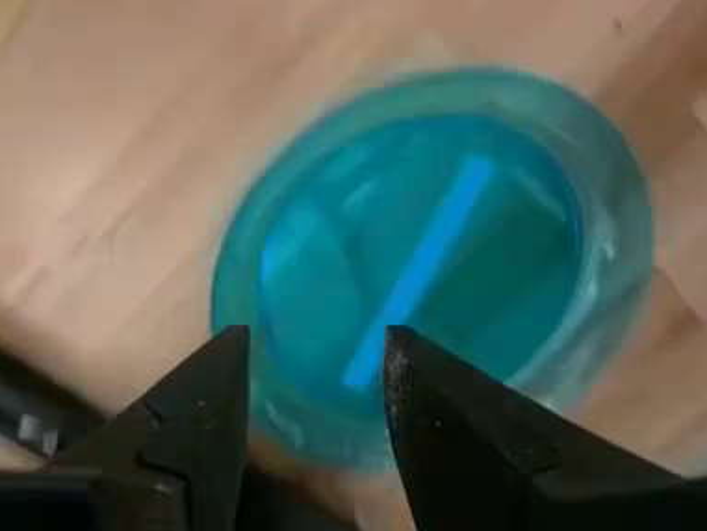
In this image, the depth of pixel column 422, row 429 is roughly 0.087 metres.
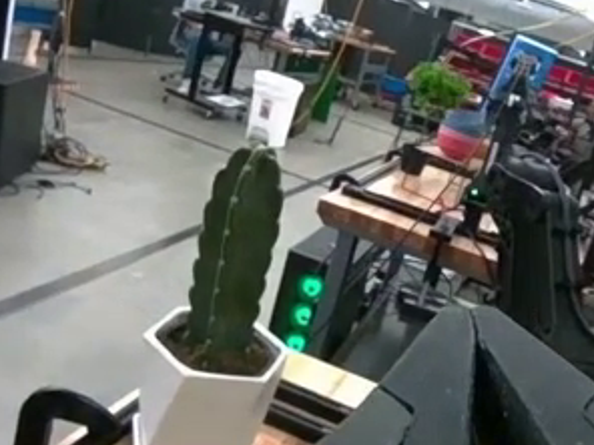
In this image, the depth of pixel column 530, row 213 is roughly 0.690 metres.
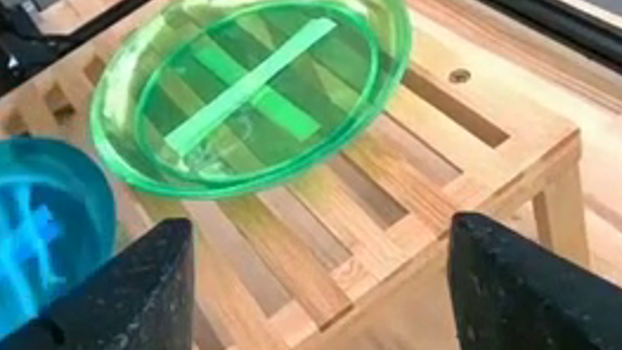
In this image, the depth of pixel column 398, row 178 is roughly 0.312 metres.
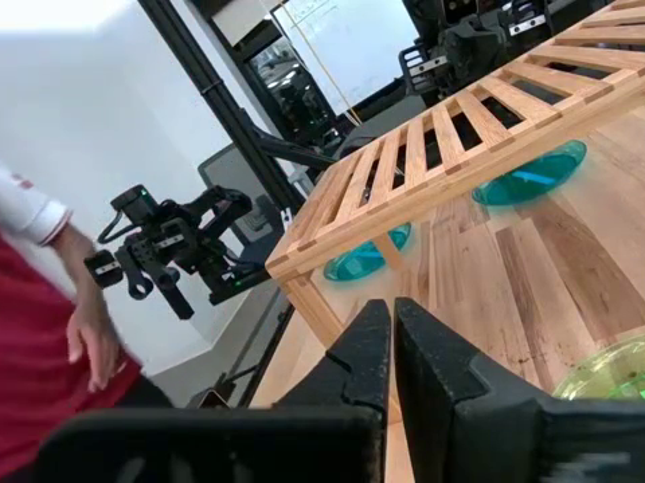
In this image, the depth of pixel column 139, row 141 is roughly 2.763 metres.
